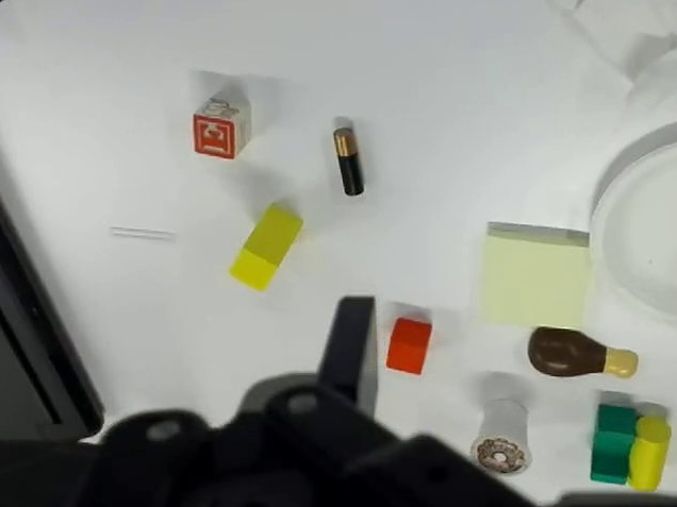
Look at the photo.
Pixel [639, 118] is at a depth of 47.6 centimeters.
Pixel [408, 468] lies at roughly 9.4 centimeters from the camera.
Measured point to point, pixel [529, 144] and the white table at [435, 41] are 9.3 centimeters apart.
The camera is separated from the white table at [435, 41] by 48.5 centimeters.
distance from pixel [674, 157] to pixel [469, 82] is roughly 14.0 centimeters
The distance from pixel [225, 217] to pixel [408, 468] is 53.4 centimeters.
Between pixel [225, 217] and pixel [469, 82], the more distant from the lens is pixel [225, 217].
